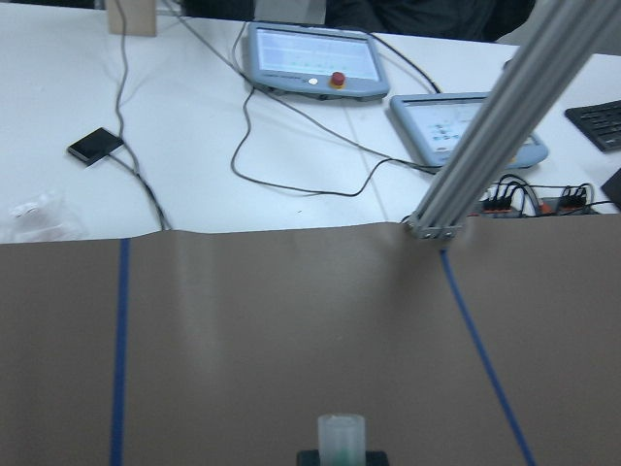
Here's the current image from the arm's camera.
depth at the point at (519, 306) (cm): 58.6
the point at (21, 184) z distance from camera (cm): 66.3
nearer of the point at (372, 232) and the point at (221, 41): point at (372, 232)
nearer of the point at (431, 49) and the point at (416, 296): point at (416, 296)
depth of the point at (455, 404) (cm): 48.7
